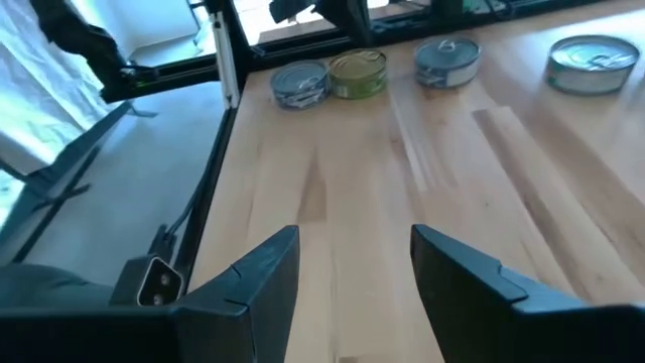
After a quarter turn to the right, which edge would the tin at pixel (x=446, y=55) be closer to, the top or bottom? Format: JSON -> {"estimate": "bottom"}
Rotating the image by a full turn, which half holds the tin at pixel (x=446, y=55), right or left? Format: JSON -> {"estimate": "right"}
